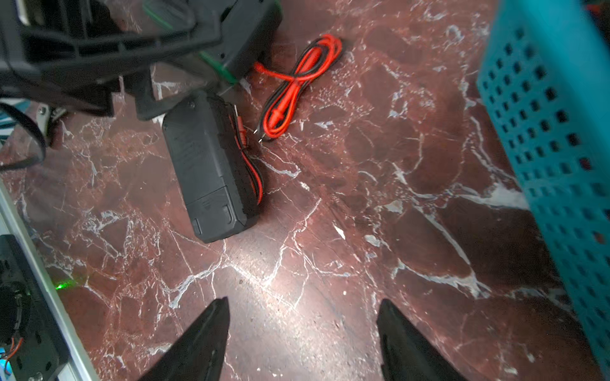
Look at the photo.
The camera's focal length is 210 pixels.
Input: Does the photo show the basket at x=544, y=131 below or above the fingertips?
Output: Above.
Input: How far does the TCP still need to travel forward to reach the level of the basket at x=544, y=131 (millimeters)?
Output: Roughly 48 mm.
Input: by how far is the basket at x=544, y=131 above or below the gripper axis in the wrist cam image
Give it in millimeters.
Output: 63 mm up.
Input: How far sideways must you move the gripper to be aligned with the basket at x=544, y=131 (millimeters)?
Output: 125 mm to the right.
